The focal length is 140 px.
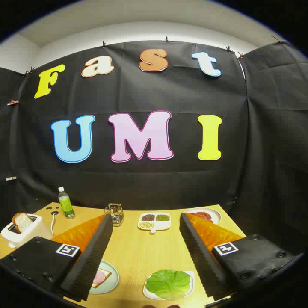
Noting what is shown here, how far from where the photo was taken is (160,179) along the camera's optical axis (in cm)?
82.7

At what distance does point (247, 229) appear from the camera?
768 millimetres

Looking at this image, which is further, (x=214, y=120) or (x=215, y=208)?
(x=214, y=120)

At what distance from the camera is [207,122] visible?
81.6 cm

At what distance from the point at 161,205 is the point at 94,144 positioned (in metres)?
0.610

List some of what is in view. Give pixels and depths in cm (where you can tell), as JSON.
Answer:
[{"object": "wooden table", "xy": [136, 252], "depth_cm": 40.5}, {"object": "black cloth booth wall", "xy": [277, 128]}, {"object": "small white tray", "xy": [189, 292]}, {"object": "white four-compartment dish", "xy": [154, 221], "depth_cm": 61.7}, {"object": "small metal wire holder", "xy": [114, 213]}, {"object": "round pale plate", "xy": [108, 280]}]

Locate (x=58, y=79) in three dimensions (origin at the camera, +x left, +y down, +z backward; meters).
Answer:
(0.736, -0.689, -0.752)

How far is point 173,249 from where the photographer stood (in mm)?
412

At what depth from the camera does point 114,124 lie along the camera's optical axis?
30.95 inches

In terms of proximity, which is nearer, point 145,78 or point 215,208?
point 215,208

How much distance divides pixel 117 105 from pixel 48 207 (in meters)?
0.935

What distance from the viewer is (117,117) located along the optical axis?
78.3 centimetres

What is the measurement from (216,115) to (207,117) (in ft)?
0.254

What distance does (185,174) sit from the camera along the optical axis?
832 millimetres

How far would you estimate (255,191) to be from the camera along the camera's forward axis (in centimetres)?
79.4

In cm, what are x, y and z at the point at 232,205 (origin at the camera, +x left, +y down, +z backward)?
(-61.0, 44.1, -89.2)

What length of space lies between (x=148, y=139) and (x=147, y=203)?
1.478ft

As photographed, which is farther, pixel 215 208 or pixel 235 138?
pixel 235 138
